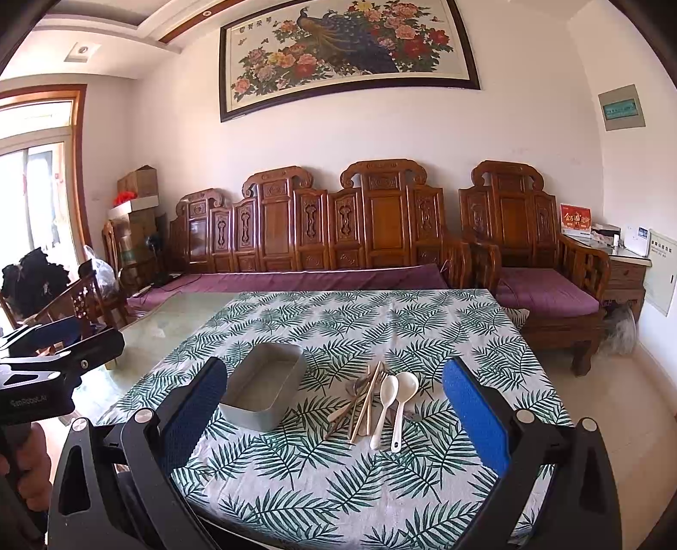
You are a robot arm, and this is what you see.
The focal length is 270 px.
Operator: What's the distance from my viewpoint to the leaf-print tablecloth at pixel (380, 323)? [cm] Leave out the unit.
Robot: 71.1
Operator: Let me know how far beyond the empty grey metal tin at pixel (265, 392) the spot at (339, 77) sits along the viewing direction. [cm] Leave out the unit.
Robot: 86.6
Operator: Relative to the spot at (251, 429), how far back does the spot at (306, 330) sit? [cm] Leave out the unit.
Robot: 32.8
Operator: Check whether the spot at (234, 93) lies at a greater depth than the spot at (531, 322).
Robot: Yes.
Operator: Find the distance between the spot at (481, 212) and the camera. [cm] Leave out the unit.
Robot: 136.8
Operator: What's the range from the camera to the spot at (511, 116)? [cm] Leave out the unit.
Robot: 118.1
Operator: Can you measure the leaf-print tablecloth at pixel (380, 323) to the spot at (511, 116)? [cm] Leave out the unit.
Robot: 158.0
